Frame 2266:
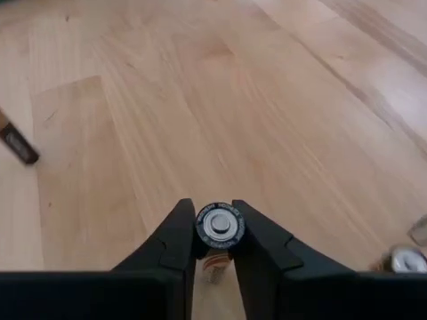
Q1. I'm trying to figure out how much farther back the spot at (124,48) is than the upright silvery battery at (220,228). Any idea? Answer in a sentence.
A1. The range offset of the spot at (124,48) beyond the upright silvery battery at (220,228) is 13.3 centimeters.

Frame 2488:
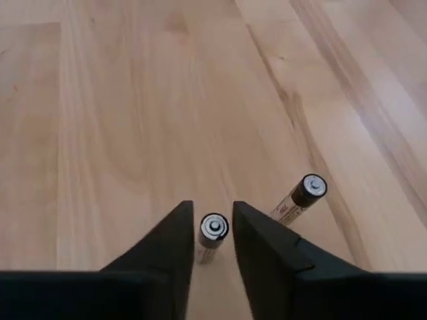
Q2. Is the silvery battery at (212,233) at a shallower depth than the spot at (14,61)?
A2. yes

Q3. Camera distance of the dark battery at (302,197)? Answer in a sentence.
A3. From the lens, the dark battery at (302,197) is about 11.8 centimeters away.

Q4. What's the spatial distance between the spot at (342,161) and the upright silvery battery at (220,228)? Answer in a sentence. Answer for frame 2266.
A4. distance from the spot at (342,161) to the upright silvery battery at (220,228) is roughly 9.5 centimeters

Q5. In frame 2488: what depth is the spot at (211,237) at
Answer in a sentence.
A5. The estimated depth of the spot at (211,237) from the camera is 9.9 centimeters.

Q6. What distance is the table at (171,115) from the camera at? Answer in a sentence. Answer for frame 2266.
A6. Judging by eye, the table at (171,115) is 17.1 centimeters from the camera.

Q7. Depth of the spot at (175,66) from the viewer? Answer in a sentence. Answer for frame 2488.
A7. Relative to the camera, the spot at (175,66) sits at a depth of 19.5 centimeters.

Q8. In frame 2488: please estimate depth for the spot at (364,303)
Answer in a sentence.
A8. From the lens, the spot at (364,303) is about 4.2 centimeters away.

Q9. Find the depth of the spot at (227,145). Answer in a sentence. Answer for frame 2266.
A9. From the lens, the spot at (227,145) is about 15.7 centimeters away.

